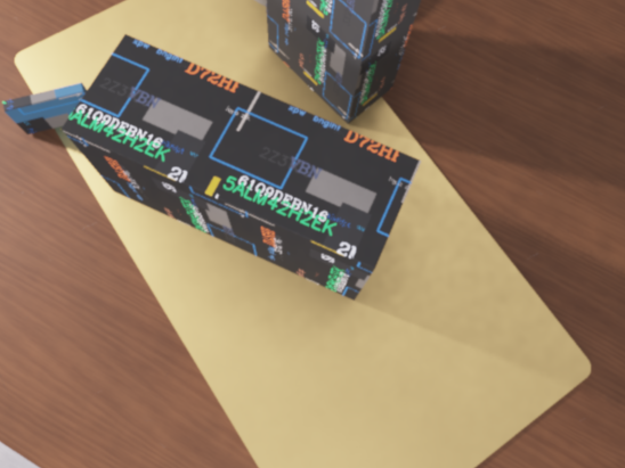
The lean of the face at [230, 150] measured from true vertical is 90 deg.
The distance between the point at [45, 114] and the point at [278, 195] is 254 mm.
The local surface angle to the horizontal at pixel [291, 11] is 90 deg.
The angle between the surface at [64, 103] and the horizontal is 89 deg.
